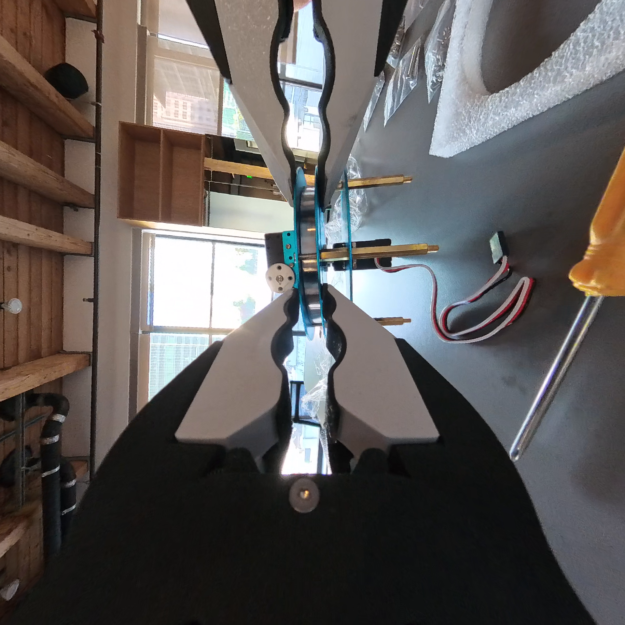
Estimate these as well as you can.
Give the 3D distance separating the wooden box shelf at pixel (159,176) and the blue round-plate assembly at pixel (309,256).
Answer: approx. 363.6 cm
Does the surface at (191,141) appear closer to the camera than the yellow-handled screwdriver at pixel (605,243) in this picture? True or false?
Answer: false
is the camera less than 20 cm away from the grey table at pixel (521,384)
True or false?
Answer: true
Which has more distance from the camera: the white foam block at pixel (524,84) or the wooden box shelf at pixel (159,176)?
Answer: the wooden box shelf
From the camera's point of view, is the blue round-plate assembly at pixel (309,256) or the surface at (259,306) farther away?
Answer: the surface at (259,306)
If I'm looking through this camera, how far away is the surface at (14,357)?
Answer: approx. 235.2 cm
